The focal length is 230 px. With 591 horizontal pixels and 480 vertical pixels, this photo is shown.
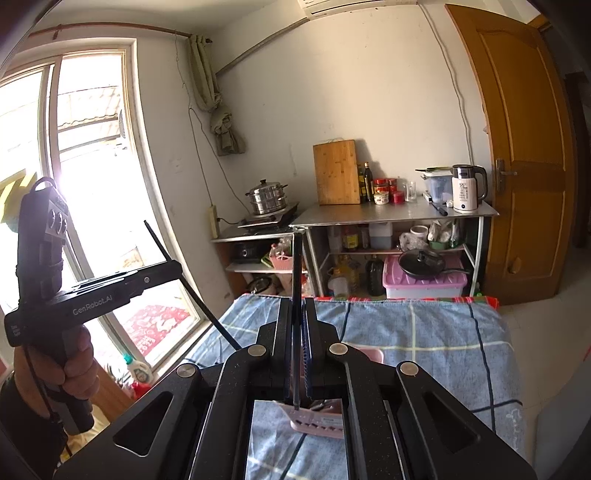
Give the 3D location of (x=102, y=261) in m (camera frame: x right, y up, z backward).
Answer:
(-2.829, -0.196, -2.472)

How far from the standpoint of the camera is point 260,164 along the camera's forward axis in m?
1.75

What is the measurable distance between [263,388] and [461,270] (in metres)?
1.44

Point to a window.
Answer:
(85, 184)

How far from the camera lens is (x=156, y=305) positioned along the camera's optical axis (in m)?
2.25

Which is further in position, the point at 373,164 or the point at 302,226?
the point at 373,164

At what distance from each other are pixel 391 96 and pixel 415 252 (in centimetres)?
104.2

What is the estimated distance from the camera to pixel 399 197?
1325 millimetres

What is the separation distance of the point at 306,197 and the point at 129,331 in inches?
87.50

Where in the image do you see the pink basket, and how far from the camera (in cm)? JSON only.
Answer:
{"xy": [317, 424], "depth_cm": 27.2}

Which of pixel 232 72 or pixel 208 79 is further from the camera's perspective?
pixel 232 72

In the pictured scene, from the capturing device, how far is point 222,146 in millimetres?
1647

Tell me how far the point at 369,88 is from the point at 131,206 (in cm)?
301.8

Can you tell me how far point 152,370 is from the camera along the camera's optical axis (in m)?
1.11

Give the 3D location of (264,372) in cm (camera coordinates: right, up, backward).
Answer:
(-1.1, -4.4, -7.2)

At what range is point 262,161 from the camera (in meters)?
1.73

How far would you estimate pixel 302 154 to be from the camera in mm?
1592

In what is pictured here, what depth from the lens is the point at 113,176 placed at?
7.396ft
